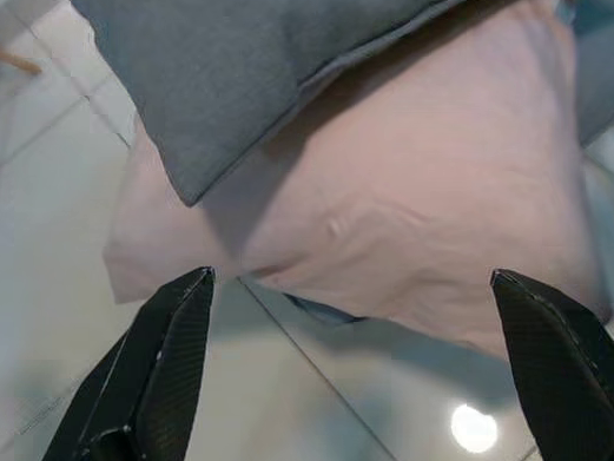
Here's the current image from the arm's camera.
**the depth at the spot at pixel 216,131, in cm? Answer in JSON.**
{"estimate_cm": 24.4}

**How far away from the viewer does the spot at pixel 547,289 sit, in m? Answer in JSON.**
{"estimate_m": 0.098}

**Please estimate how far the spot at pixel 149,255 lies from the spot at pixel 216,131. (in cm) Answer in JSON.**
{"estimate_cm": 17.0}

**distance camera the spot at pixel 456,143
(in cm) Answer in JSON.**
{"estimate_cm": 29.2}

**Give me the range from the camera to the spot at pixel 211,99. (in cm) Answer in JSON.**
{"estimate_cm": 24.0}

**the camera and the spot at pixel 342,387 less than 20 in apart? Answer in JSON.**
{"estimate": false}

